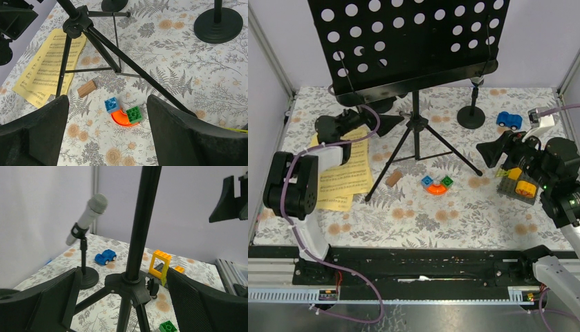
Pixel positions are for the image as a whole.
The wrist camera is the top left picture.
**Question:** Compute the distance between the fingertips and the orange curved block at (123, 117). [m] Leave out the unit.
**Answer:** 0.319

